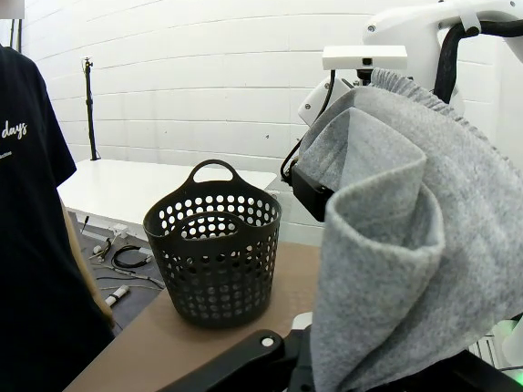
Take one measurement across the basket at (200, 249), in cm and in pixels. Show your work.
Actual size: about 20.6 cm
Edge pixels: (159, 267), (279, 222)
Size in pixels = sqrt((279 - 159)^2 + (267 - 222)^2) = 128 px
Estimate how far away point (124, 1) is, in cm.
181.9
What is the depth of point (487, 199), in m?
0.077
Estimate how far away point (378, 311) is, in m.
0.069
